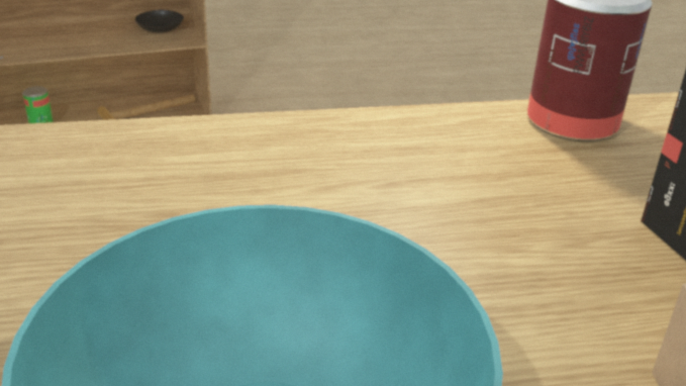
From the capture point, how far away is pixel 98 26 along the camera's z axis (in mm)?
2247

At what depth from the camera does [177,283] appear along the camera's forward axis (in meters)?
0.381

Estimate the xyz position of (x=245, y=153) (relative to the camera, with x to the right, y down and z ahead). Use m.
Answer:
(-0.072, -0.029, 0.569)

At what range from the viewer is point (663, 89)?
2659 mm

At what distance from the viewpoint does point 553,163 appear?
574mm

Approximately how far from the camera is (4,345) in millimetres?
397

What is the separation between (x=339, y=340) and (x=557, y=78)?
0.302 metres

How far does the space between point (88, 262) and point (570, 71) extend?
382 millimetres

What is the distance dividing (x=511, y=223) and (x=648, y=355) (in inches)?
5.01

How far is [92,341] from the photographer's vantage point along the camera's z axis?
13.66 inches

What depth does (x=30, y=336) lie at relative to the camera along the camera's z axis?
31.1 centimetres

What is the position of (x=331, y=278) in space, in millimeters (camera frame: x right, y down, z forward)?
(-6, 43, 391)

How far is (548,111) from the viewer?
599 mm

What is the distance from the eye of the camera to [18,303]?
42.3 centimetres

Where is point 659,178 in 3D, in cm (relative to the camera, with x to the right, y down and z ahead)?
(20.0, -0.9, 48.9)
